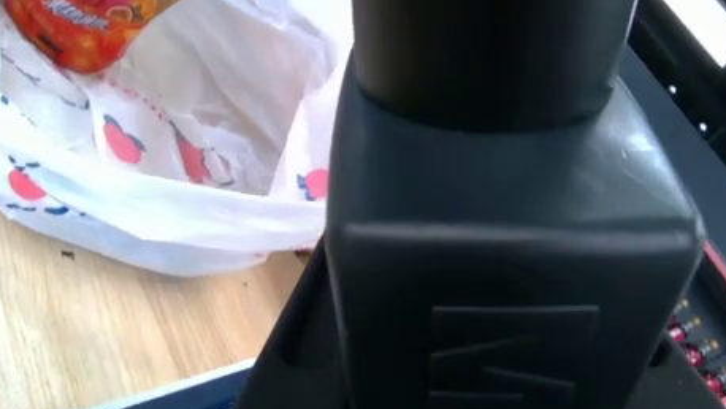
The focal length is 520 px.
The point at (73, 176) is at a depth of 22.1 cm.
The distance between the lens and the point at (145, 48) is 43.0 cm.
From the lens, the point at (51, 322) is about 21.2 cm away.
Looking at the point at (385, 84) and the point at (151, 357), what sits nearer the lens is the point at (385, 84).
